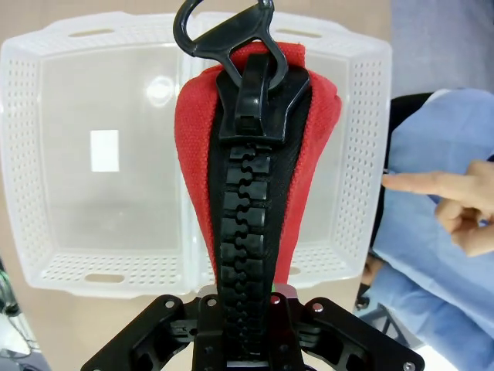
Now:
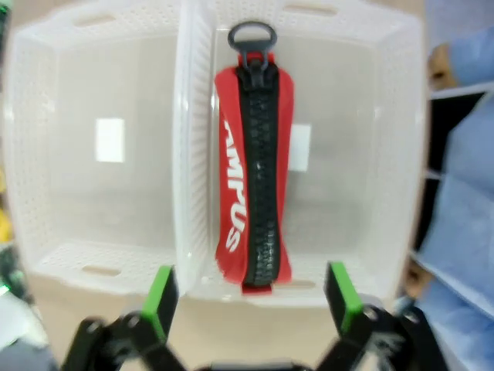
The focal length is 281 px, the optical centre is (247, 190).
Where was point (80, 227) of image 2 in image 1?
[74, 236]
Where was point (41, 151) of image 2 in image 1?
[31, 164]
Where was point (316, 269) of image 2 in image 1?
[299, 257]
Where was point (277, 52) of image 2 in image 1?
hidden
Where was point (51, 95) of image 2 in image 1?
[37, 105]
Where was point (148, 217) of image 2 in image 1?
[144, 222]
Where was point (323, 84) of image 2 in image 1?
hidden
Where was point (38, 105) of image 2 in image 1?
[27, 116]
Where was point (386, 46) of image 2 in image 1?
[359, 64]
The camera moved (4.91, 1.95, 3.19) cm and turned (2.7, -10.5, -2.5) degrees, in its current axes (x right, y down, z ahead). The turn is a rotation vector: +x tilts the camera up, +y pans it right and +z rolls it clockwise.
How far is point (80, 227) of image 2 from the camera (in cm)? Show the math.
Match in image 1: (74, 236)
Lens distortion: too large to triangulate
Depth by eye ≈ 32.6 cm
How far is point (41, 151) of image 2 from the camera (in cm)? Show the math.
Match in image 1: (31, 164)
Lens distortion: too large to triangulate
Depth by eye ≈ 28.2 cm
